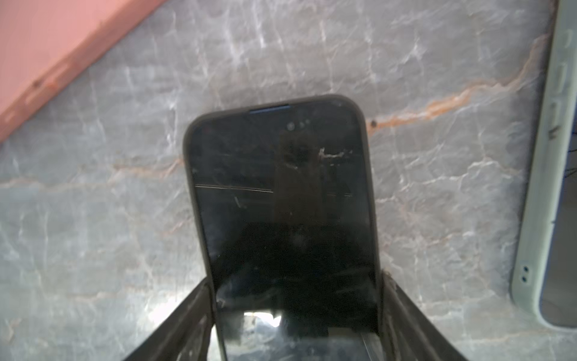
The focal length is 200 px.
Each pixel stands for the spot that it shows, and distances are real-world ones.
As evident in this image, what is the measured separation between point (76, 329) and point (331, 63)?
0.162 metres

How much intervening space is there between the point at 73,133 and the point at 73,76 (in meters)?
0.022

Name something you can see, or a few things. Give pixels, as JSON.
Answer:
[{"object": "black phone", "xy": [281, 194]}]

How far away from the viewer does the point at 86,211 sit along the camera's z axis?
0.090m

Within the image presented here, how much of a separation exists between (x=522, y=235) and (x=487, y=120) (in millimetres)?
51

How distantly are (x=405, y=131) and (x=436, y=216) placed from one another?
3.9 centimetres

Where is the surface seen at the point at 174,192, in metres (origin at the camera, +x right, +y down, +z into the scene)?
(-0.054, 0.008, 0.090)

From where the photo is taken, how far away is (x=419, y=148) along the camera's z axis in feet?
0.291

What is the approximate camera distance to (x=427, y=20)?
0.084 meters

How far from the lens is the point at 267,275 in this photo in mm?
83

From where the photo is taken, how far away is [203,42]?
0.084 metres

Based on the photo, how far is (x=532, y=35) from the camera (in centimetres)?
8.5

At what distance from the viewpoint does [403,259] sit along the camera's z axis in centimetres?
9.3

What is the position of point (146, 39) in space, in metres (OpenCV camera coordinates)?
(-0.062, -0.052, 0.084)

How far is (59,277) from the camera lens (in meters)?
0.093
